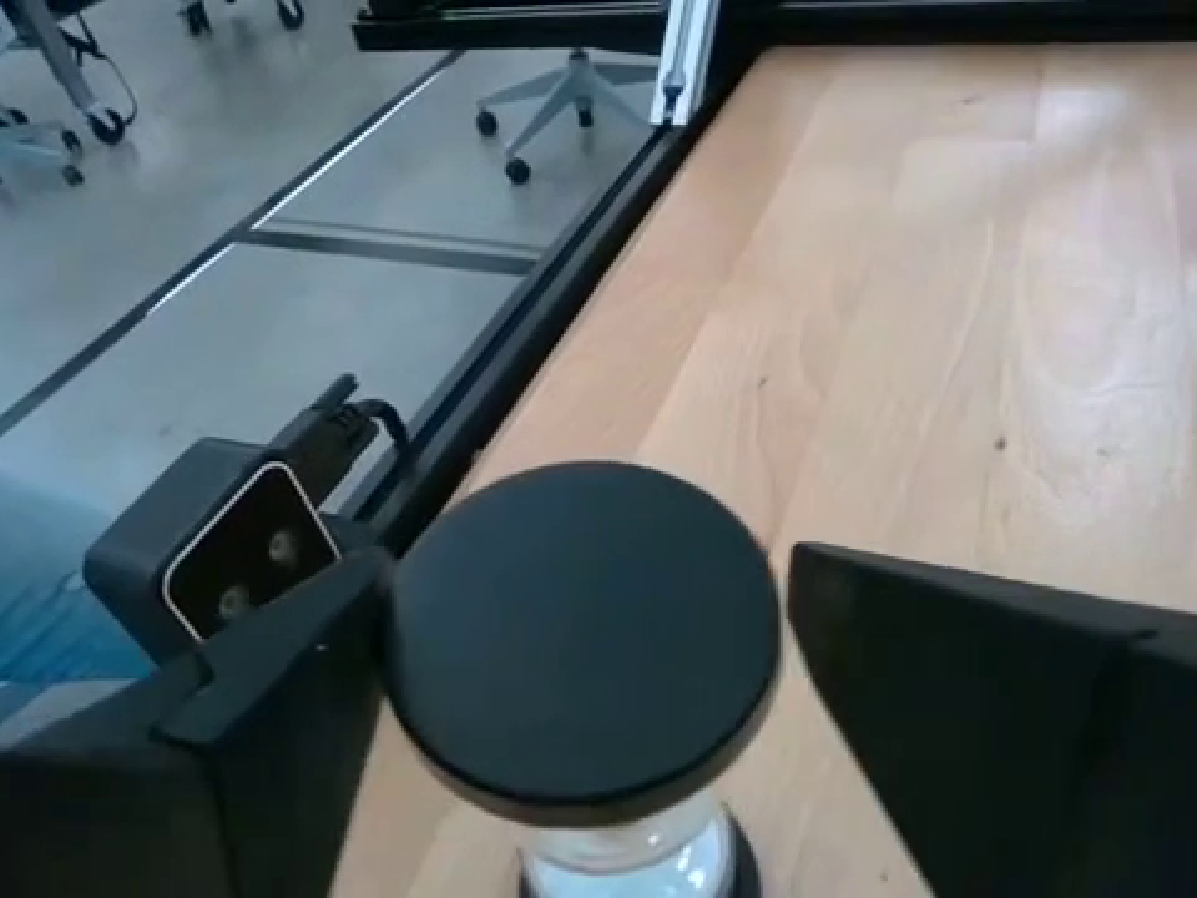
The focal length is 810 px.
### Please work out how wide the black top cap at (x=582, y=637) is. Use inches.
about 1.7 inches

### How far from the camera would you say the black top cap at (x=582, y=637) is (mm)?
about 88 millimeters

